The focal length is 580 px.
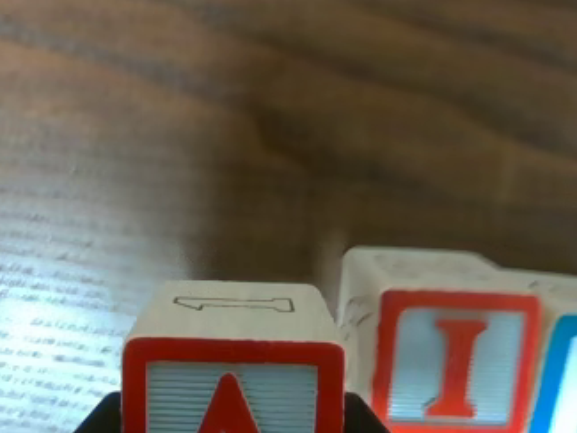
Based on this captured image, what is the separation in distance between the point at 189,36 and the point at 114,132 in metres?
0.026

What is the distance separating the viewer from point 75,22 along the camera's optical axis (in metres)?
0.117

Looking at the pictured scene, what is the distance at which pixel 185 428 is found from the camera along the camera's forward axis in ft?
0.256

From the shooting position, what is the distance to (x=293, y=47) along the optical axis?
0.404 ft

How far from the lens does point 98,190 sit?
123 millimetres

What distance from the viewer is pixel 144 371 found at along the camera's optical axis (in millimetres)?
77

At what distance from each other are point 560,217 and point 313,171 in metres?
0.057

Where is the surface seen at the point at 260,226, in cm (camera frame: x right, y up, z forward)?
(-0.7, -0.2, 12.9)

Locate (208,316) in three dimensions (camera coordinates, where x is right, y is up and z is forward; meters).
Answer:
(-0.012, -0.015, 0.087)

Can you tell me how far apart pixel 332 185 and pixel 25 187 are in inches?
2.66

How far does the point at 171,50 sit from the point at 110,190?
1.29 inches

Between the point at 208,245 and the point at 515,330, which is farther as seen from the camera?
the point at 208,245

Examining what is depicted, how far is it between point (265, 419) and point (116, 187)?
0.066 meters

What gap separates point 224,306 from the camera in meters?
0.093

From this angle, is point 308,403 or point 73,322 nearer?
point 308,403

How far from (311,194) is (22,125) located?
2.55 inches

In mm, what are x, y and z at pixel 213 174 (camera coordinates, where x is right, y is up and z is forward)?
(-17, 9, 126)

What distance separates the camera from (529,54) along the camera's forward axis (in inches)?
5.10

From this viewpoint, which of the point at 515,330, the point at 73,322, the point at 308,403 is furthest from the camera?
the point at 73,322

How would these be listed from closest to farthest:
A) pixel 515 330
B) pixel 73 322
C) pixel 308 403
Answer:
pixel 308 403 < pixel 515 330 < pixel 73 322

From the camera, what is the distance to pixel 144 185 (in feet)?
0.408

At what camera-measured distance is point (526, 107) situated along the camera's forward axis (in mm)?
131

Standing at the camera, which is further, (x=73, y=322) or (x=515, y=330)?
(x=73, y=322)
